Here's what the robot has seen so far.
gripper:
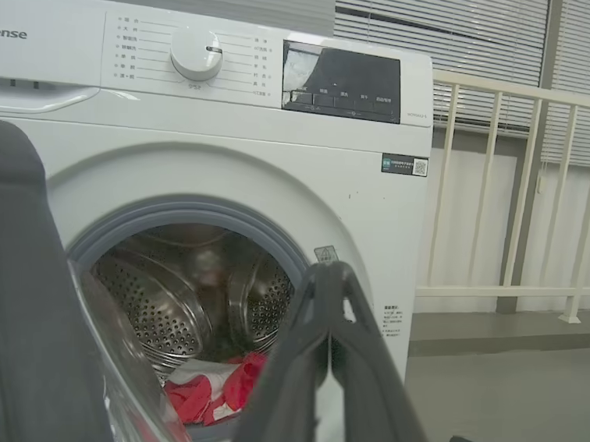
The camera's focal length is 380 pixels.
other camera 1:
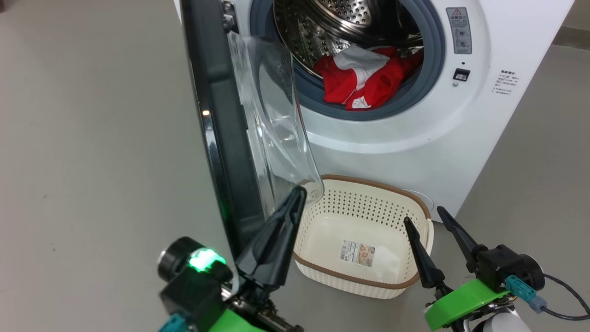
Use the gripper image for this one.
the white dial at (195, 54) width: 54 mm
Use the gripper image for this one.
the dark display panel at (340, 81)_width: 80 mm
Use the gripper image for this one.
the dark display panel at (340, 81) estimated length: 146 mm
